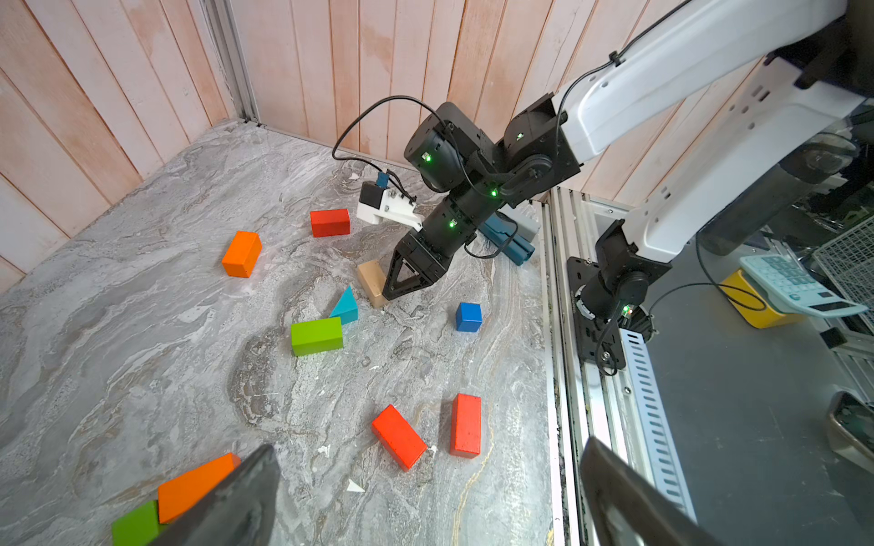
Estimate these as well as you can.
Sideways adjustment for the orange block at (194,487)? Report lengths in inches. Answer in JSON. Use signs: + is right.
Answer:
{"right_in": -8.3}
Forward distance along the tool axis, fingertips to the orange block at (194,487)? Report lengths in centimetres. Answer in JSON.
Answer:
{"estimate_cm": 10.4}
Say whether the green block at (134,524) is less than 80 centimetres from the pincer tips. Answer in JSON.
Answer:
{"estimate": true}
